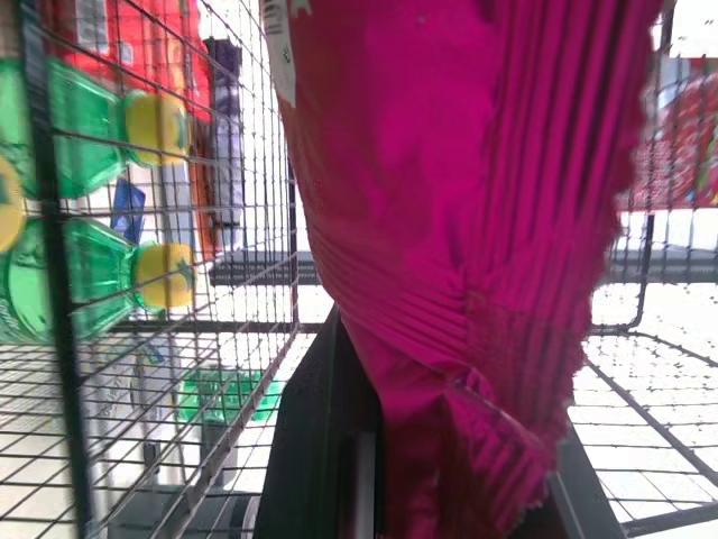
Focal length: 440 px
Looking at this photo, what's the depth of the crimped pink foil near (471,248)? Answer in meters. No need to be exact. 0.06 m
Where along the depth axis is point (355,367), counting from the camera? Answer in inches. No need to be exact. 3 in
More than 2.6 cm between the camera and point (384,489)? yes
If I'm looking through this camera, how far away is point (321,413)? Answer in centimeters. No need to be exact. 6 cm
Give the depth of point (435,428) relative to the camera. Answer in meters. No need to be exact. 0.06 m
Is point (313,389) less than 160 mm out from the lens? yes
